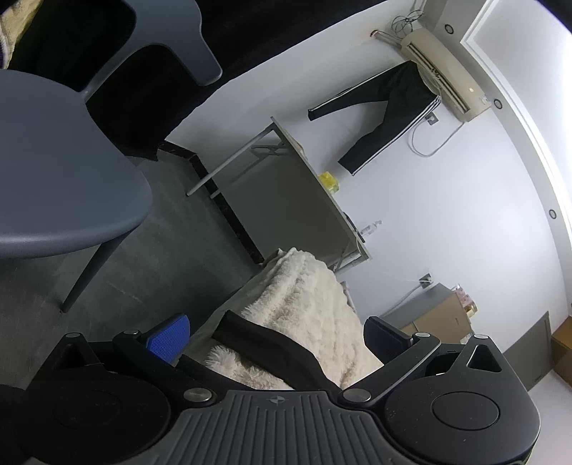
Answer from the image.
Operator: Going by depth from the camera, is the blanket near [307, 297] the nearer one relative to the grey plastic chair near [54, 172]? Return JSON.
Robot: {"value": false}
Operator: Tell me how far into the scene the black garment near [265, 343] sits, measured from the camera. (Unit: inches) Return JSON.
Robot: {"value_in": 14.8}
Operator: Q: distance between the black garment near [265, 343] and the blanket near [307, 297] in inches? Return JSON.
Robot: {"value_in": 9.4}
